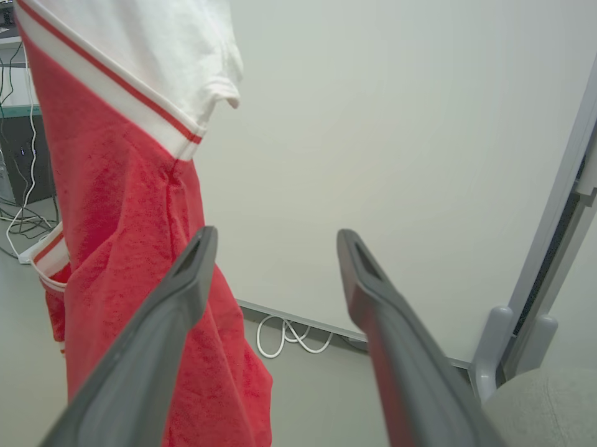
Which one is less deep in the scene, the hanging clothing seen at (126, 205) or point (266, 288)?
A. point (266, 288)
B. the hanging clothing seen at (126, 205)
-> B.
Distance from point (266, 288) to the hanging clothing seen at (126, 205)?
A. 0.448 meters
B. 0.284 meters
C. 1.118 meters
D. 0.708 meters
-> D.
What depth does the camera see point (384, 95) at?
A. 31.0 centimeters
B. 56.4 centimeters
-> B.
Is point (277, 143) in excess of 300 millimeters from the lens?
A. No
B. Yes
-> B.
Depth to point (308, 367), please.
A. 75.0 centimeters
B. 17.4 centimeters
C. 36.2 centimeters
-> A.
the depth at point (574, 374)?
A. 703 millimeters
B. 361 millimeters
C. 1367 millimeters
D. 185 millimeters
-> B.
